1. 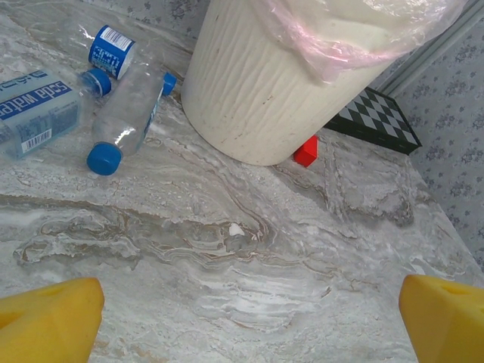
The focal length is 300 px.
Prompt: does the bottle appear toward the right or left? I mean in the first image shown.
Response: left

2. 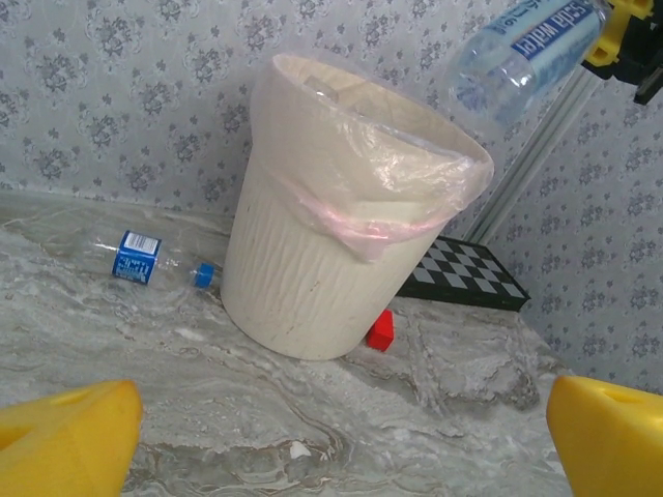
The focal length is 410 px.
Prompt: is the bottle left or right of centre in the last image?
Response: right

